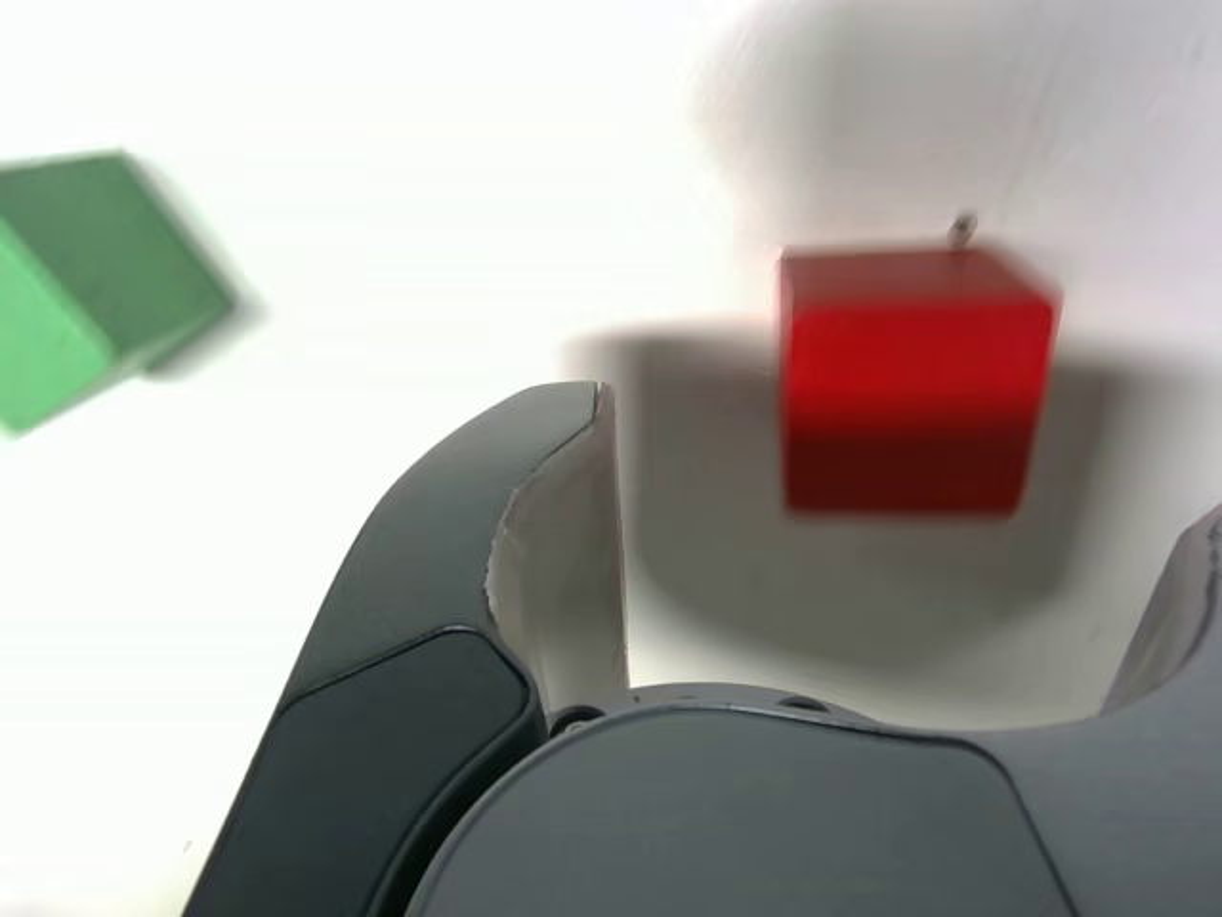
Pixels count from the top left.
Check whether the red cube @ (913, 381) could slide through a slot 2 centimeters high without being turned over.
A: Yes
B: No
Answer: B: No
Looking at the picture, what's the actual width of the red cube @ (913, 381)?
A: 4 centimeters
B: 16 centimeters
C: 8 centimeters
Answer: A: 4 centimeters
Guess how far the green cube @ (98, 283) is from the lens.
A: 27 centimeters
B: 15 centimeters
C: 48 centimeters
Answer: B: 15 centimeters
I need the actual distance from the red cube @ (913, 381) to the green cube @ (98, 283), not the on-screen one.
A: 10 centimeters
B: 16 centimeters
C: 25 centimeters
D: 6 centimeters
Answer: B: 16 centimeters
